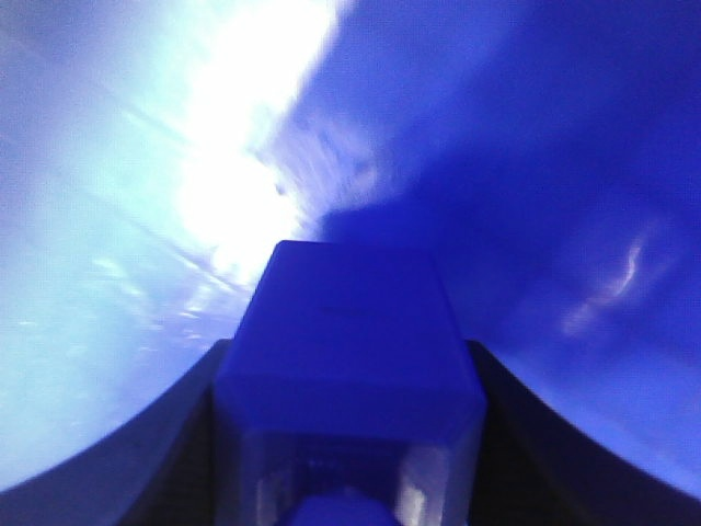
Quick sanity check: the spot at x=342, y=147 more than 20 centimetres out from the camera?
no
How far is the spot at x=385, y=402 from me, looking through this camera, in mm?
86 millimetres
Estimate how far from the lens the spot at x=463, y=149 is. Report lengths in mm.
160 millimetres
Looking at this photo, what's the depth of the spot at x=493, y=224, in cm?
16.1 centimetres
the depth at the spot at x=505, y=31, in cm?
14.9 centimetres
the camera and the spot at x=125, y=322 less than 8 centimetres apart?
no
